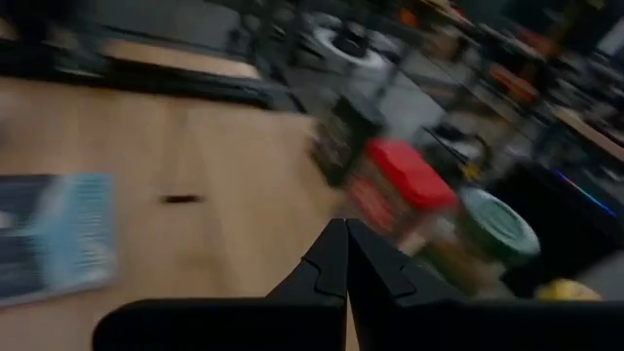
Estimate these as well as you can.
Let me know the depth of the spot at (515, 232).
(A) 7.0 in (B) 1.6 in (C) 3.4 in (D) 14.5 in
A
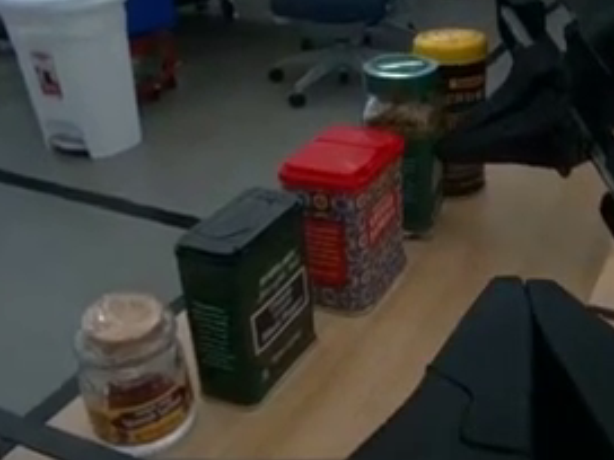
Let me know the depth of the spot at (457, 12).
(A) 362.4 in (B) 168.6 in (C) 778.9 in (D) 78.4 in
B
